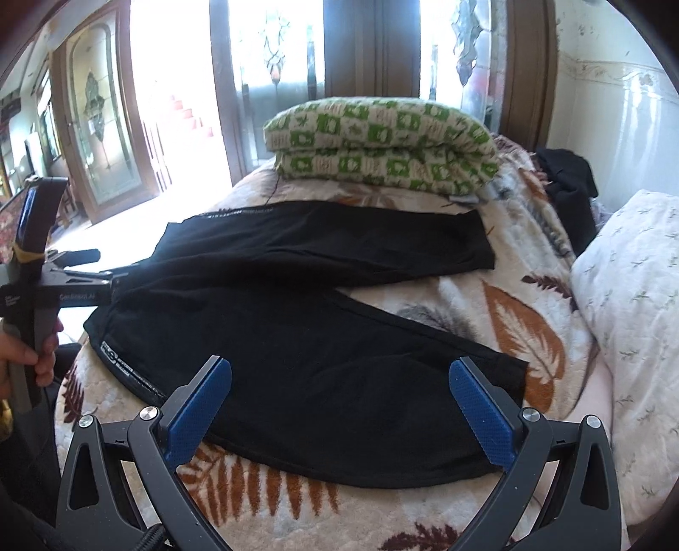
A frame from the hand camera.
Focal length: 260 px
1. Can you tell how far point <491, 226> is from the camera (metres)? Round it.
about 0.39 m
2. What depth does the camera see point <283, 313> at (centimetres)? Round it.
about 28 cm
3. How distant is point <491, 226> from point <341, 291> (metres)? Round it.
about 0.30 m
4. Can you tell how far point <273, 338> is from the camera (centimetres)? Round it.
about 26 cm
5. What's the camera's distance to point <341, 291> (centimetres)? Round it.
about 30 cm
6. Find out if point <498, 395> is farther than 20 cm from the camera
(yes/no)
no
